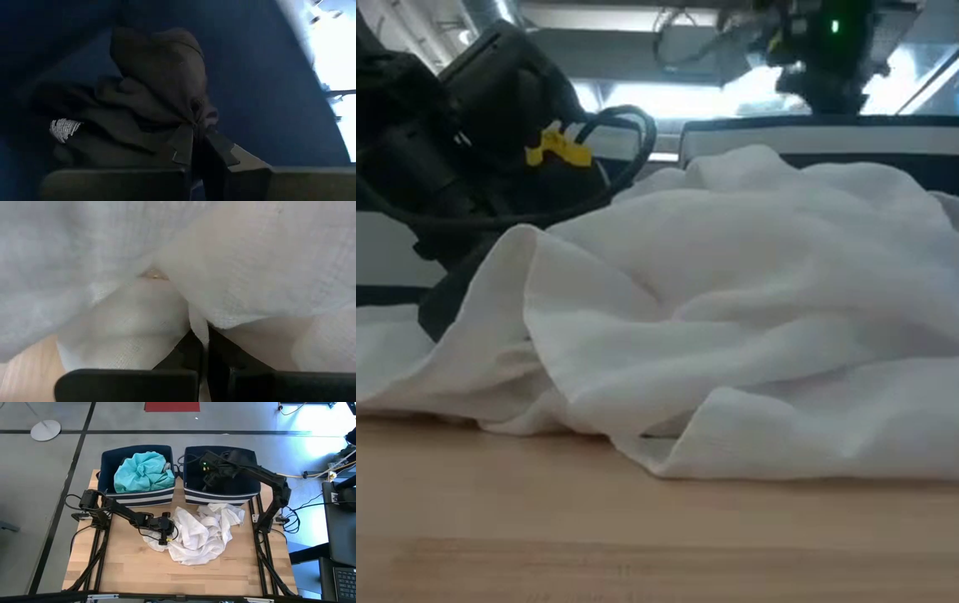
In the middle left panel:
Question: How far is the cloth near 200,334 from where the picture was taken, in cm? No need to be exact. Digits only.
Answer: 9

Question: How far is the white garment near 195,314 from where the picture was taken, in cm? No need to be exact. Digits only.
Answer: 10

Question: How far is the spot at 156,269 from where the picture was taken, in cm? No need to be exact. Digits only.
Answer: 10

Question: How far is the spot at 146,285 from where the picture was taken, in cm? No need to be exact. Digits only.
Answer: 10

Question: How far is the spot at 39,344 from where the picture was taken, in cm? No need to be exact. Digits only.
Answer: 13

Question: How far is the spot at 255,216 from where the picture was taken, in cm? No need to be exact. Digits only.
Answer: 8

